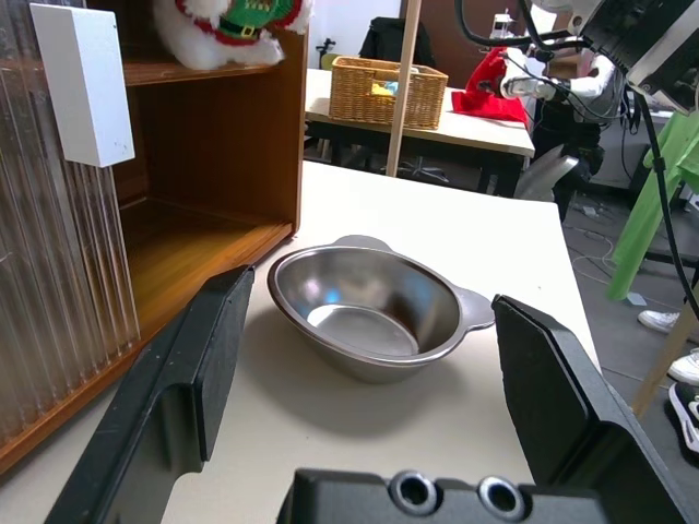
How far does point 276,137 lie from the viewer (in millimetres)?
373

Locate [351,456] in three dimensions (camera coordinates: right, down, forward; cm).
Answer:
(0.1, 10.1, 22.5)

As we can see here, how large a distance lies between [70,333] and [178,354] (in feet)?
0.527

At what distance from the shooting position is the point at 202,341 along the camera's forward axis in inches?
2.89

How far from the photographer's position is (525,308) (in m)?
0.097

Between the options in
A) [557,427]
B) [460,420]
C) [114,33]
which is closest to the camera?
[557,427]

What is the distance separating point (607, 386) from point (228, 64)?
27.8 centimetres

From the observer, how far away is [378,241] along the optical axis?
0.412 m

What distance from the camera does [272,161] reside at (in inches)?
15.22

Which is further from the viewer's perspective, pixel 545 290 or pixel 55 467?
pixel 545 290

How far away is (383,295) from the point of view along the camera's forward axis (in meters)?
0.337

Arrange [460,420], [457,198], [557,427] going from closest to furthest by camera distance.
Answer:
[557,427] < [460,420] < [457,198]

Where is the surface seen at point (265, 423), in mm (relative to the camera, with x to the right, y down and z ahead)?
(-46, 88, 237)

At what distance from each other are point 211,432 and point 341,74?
3.360 feet

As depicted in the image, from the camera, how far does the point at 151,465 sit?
0.065m

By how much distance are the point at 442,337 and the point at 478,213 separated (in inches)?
13.23

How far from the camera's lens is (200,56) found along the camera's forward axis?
243 mm

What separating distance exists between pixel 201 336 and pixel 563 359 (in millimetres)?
65

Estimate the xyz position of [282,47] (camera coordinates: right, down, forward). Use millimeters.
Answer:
(-51, -167, 329)

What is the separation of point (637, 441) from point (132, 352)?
0.778 feet

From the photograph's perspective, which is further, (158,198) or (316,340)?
(158,198)

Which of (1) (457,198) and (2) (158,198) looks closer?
(2) (158,198)

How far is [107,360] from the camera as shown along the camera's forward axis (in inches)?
8.72
